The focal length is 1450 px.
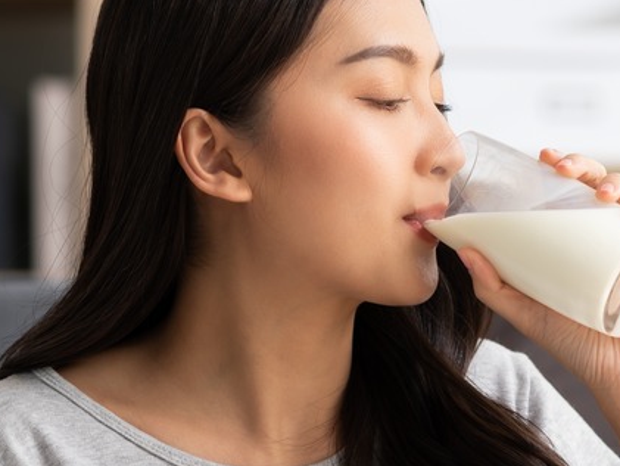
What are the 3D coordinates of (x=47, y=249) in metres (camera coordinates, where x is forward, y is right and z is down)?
(2.75, -0.50, 0.03)

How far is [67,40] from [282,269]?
1.87 meters

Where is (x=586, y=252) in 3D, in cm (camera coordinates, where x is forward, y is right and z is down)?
(111, 21, 2)

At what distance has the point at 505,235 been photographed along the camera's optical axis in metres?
1.15

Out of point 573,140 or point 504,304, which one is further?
point 573,140

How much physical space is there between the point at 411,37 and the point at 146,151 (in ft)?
0.80

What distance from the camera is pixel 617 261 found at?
110cm

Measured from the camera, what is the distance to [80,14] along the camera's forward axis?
2783 millimetres

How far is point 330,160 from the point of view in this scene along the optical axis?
45.9 inches

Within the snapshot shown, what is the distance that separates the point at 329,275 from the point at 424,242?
0.08 m

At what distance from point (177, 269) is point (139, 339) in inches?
3.4

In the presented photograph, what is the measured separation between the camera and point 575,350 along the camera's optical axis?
51.0 inches

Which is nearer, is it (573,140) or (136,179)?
(136,179)

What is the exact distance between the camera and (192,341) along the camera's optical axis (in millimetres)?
1306

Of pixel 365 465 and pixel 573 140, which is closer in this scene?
pixel 365 465

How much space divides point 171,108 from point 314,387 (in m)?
0.29

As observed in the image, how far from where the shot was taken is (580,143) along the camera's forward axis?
2892mm

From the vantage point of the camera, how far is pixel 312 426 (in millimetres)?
1328

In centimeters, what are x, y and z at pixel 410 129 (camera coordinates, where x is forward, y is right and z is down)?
(117, 8, -8)

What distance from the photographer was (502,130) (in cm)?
289

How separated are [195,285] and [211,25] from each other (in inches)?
9.7
